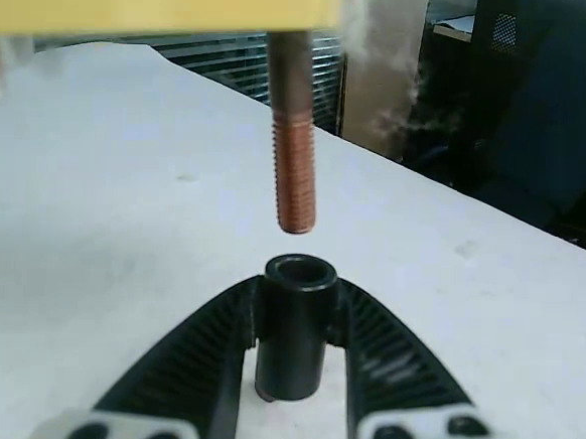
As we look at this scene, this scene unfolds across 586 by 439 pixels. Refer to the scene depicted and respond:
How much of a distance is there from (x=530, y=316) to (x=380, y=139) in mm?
897

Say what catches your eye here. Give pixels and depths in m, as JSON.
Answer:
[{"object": "sleeve", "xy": [296, 326], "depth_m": 0.121}]

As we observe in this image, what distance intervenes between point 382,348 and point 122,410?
5.3 centimetres

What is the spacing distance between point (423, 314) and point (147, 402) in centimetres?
25.2

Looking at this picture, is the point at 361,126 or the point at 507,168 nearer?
the point at 507,168

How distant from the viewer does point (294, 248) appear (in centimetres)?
34.8

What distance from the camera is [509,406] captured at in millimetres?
252

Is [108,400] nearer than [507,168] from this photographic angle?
Yes

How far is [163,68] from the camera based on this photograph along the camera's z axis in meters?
0.64

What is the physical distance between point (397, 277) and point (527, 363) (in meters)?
0.10

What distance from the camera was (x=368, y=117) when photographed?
3.598 feet

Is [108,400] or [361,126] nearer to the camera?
[108,400]

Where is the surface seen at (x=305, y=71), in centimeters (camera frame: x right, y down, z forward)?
(0.3, -3.1, 9.4)

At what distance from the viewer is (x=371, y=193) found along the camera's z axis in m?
0.43

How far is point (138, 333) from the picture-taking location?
10.44 inches

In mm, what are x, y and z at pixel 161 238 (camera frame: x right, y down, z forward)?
(-96, 14, 338)

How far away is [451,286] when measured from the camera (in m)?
0.33

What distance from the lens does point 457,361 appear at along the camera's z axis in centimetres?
27.4
